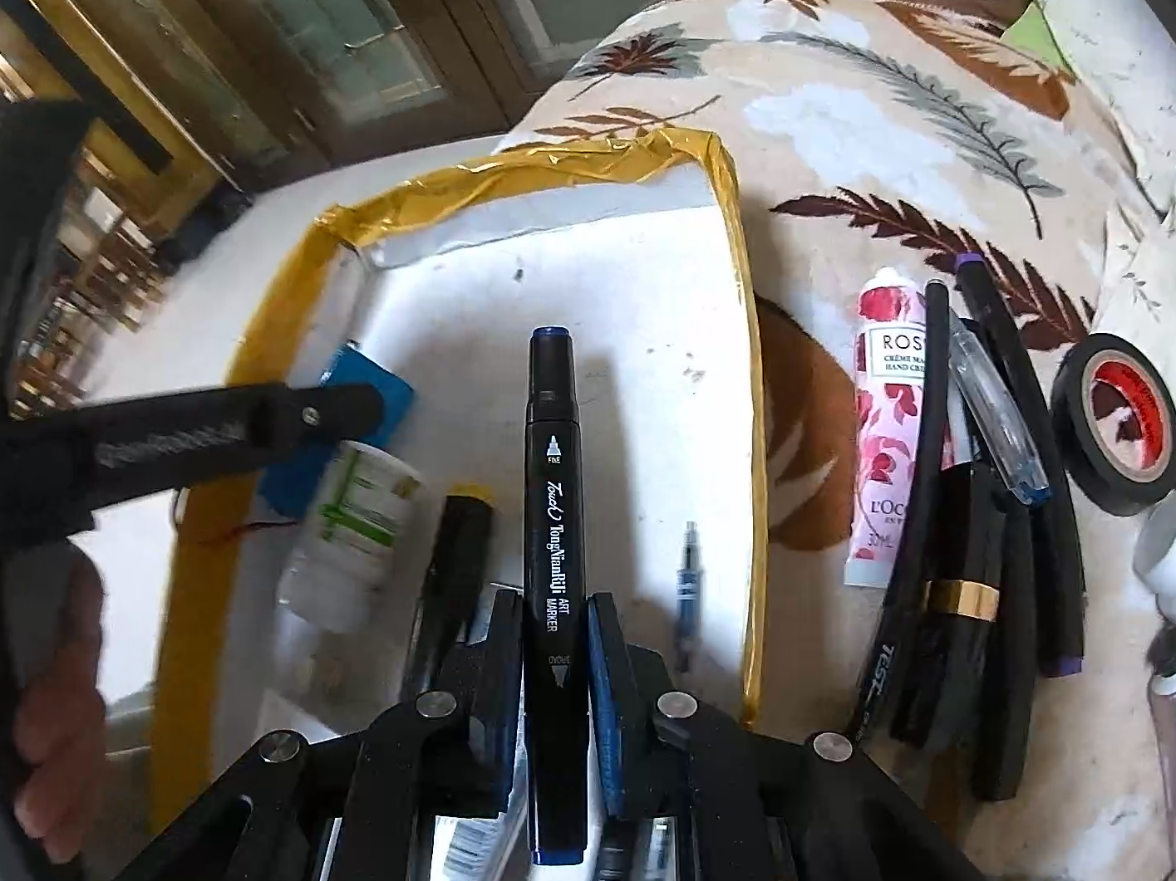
If the rose-printed hand cream tube were picked up and set down at the yellow-capped black marker seen at [458, 560], it would have traveled across the image to the left.
The yellow-capped black marker seen at [458, 560] is the target; the vertical direction the rose-printed hand cream tube needs to travel in the image is down.
To place the rose-printed hand cream tube at the black art marker seen at [555, 526], the robot would have to move it horizontally to the left in the image.
